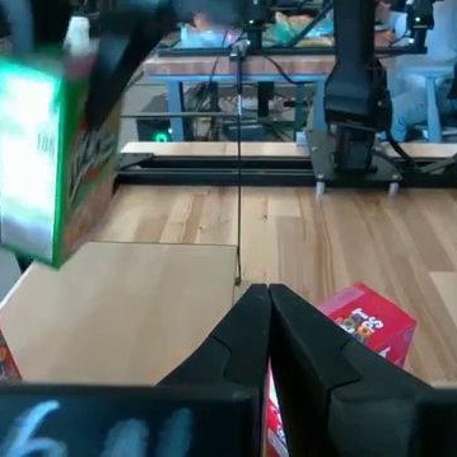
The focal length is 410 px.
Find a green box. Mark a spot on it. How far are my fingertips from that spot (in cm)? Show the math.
Where the fingertips would meet: at (272, 304), depth ≈ 11.0 cm
Green box: at (57, 158), depth ≈ 22.7 cm
Ahead = object depth - fingertip depth = 22.7 - 11.0 = 11.7 cm
Right of the fingertips ≈ -10.8 cm
Down from the fingertips ≈ -6.0 cm
Straight-line distance = √(ahead² + right² + down²) = √(11.7² + (-10.8)² + (-6.0)²) = 17.0 cm
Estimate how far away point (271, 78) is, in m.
1.57
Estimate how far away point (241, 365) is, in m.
0.06
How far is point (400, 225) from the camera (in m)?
0.53
